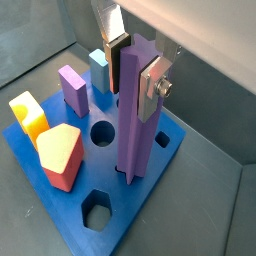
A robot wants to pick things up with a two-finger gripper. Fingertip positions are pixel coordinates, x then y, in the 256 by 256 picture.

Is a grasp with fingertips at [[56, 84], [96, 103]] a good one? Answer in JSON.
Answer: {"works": true}

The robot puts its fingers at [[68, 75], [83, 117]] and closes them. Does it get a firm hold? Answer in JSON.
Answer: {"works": true}

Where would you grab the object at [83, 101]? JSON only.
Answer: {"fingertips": [[60, 110], [87, 82]]}

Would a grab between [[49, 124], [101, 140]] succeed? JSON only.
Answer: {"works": false, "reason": "slips"}

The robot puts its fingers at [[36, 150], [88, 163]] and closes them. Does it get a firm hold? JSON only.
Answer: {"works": true}

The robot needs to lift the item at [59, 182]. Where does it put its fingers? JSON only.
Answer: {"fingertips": [[37, 174], [89, 141]]}

